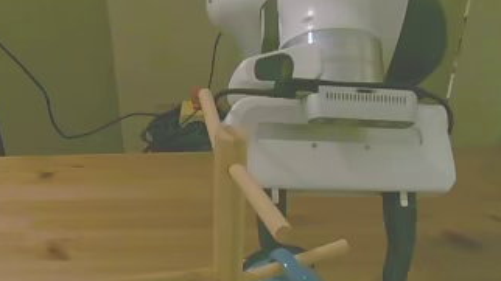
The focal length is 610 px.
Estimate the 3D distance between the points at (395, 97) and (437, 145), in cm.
5.5
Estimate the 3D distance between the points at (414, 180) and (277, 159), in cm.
11.5
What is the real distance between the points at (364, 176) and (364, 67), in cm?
8.7
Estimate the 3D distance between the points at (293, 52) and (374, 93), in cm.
7.9
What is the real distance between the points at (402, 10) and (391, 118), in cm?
13.6
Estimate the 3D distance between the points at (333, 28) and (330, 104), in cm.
6.1
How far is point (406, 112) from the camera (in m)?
0.508
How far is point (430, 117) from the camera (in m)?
0.510
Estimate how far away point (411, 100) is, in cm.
52.7
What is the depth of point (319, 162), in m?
0.490
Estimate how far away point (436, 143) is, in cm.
50.6
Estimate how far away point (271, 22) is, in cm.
57.0
